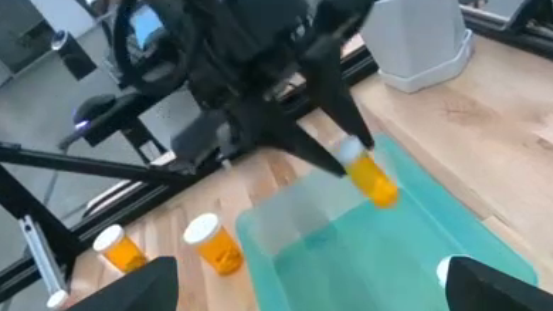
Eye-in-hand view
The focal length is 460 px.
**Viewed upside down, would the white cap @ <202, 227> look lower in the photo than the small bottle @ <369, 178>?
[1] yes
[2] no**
2

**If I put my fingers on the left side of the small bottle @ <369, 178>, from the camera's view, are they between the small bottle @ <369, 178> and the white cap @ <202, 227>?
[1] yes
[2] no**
1

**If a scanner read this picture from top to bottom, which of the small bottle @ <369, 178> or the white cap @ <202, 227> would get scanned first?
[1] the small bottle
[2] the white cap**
1

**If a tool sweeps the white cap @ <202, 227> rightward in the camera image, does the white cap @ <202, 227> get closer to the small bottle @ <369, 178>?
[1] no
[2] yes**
2

